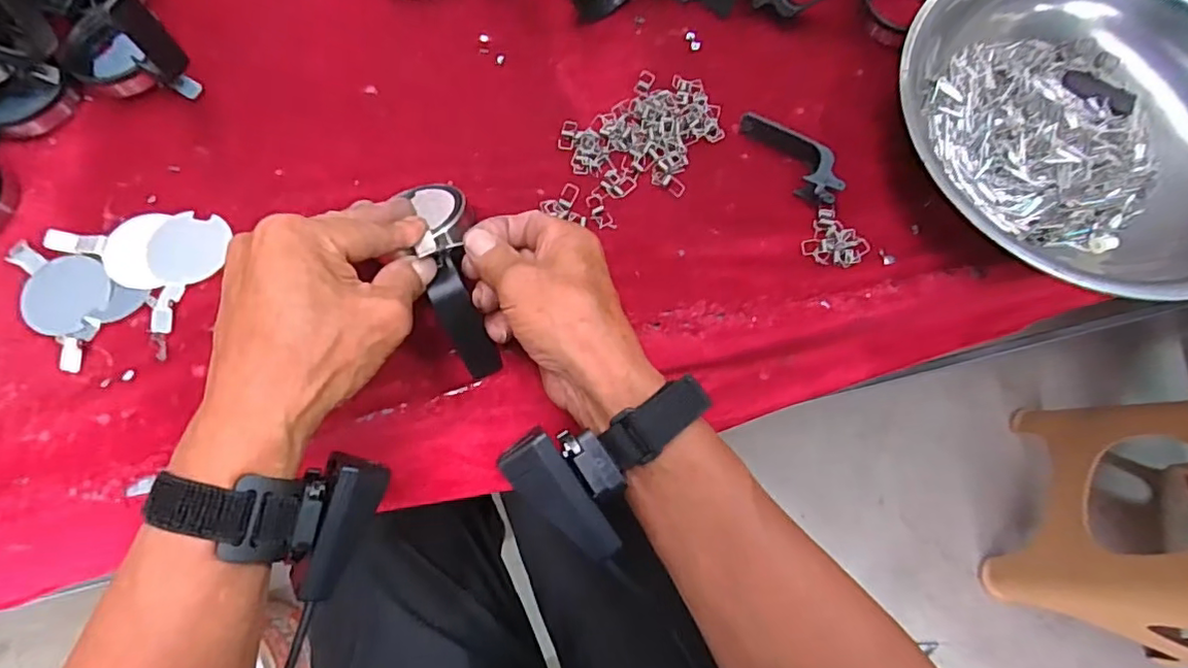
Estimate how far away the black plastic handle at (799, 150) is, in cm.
42.2
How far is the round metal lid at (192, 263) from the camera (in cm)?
40.0
